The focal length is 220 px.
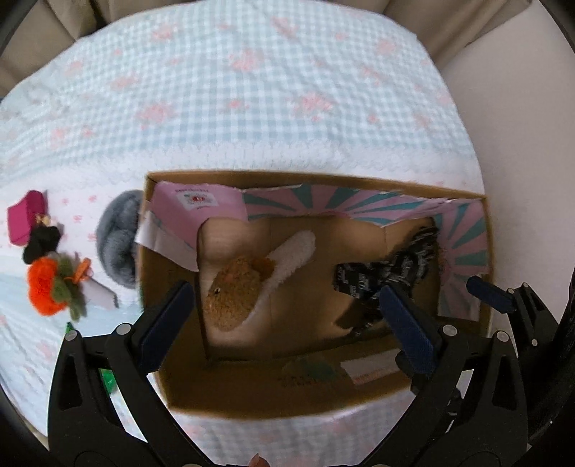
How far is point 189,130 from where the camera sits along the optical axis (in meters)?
0.228

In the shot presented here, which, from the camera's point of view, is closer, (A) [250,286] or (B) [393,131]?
(A) [250,286]

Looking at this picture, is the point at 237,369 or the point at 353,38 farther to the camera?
the point at 353,38

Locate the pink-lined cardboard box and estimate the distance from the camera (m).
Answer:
(323, 391), 0.133 m

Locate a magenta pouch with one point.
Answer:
(27,221)

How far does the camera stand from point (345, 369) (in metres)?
0.159

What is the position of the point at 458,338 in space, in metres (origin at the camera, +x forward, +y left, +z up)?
(0.056, -0.064, -0.044)

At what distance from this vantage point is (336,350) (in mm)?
192

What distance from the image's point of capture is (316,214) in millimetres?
211

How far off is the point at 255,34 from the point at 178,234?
309 millimetres

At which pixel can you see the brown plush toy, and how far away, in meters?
(233, 290), 0.166 meters

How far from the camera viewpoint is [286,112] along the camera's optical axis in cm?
24.9

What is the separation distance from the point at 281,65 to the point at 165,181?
9.46 inches

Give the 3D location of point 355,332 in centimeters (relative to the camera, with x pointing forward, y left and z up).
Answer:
(19.6, -6.8, -11.2)

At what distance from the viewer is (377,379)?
0.137 m

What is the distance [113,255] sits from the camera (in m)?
0.136

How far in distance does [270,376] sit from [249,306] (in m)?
0.067

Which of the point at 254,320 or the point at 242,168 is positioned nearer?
the point at 254,320

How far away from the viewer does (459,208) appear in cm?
19.7

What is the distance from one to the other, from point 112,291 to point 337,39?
19.20 inches
